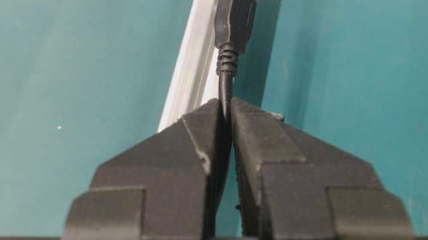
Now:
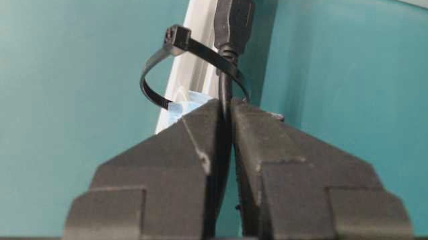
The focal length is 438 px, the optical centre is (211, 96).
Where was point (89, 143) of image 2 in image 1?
[137, 6]
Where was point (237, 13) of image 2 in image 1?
moved
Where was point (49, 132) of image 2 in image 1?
out of view
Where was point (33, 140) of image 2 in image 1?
[90, 0]
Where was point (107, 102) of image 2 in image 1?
out of view
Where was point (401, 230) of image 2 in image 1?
on the gripper
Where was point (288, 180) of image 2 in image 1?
on the gripper
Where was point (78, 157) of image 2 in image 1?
[128, 16]
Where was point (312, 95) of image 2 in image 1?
out of view
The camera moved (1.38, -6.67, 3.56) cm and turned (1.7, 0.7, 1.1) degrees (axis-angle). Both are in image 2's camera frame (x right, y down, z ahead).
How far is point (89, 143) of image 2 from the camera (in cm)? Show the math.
Match in image 1: (137, 6)
Lens distortion: small
Corrected for the turn = (137, 6) rotated by (-1.7, -0.7, -1.1) degrees = (130, 21)
Shift in y = 21 - 143 = -122 px
Pixels from centre = 21 - 96 = -75 px
Depth = (focal length * move down - pixels from centre * move ahead) / shift = (438 * (-6.67) - (-75) * 3.56) / (-122) = (-2921.46 - (-267)) / (-122) = -2654.46 / (-122) = 21.8 cm
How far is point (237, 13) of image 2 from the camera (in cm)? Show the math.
Match in image 1: it moved, so can't triangulate
Depth ~ 15.9 cm
